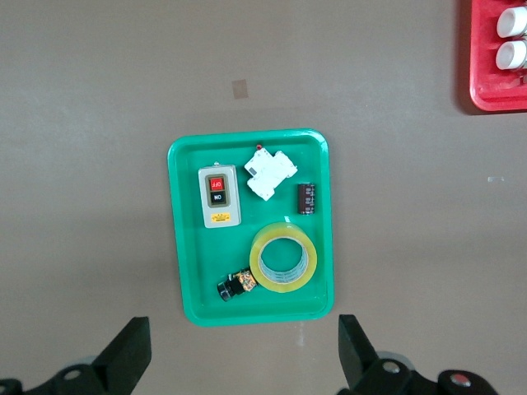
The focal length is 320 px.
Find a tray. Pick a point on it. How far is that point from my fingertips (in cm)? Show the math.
Where the fingertips would meet: pixel (246, 321), depth ~ 16.4 cm
Tray: pixel (211, 254), depth ~ 57.2 cm
Forward = object depth - fingertip depth = 57.2 - 16.4 = 40.8 cm
Right of the fingertips ~ -8.8 cm
Down from the fingertips ~ 3.4 cm
Total distance = sqrt(forward**2 + right**2 + down**2) = sqrt(40.8**2 + (-8.8)**2 + 3.4**2) = 41.9 cm
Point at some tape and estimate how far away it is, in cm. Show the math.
Location: (293, 279)
Opposite edges: (249, 257), (316, 257)
Size in the image = 316 - 249 = 67 px
True size ~ 11.0 cm
Depth = focal length * true size / size in the image = 320 * 11.0 / 67 = 52.5 cm
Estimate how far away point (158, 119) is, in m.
0.54
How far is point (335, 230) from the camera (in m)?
0.57
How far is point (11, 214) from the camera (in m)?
0.56
